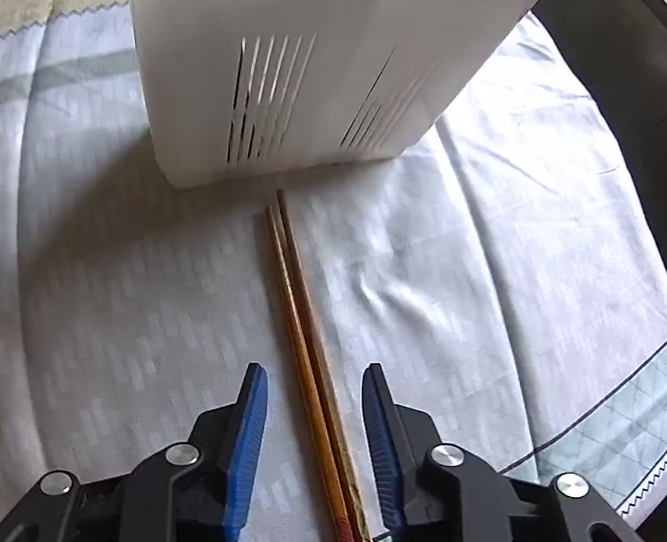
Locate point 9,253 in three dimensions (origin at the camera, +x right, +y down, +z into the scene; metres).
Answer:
(-0.155, -0.009, 0.156)

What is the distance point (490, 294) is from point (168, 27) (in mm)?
199

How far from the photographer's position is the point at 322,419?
0.573 feet

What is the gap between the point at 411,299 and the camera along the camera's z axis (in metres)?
0.206

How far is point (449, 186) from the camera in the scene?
0.232m

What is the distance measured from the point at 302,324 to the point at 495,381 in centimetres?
10.8

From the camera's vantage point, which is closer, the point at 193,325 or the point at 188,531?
the point at 188,531

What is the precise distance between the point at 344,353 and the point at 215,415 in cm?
10.0

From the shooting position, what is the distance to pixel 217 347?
0.570ft

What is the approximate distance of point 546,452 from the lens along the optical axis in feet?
0.662

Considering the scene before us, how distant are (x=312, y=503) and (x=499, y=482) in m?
0.122

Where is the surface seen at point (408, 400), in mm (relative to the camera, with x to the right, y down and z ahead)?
(36, 61, 190)

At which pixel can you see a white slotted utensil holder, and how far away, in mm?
[310,28], 111 mm

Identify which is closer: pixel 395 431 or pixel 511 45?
pixel 395 431

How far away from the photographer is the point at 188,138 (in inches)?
5.90

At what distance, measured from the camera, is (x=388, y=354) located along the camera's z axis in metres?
0.194

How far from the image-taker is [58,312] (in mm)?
157

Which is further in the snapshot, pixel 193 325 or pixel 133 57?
pixel 133 57
